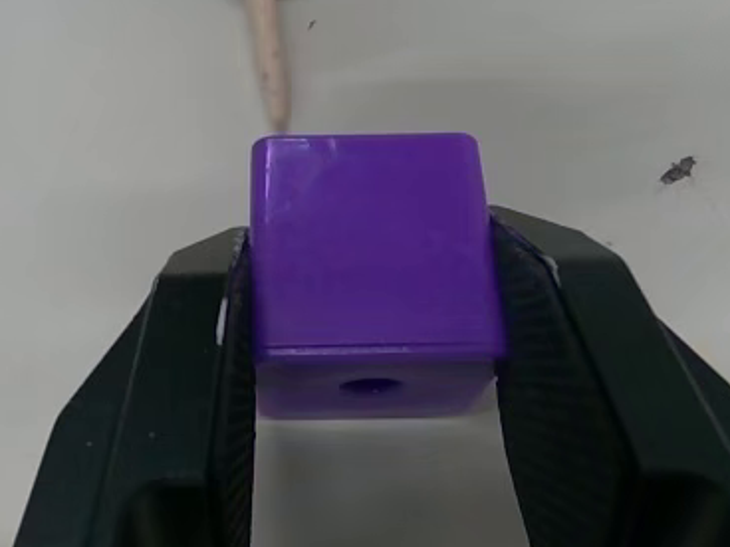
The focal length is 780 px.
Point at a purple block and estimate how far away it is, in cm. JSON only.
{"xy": [367, 264], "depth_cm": 8.5}
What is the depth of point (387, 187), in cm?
8.8
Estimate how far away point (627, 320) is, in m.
0.07
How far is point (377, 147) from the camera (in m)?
0.09
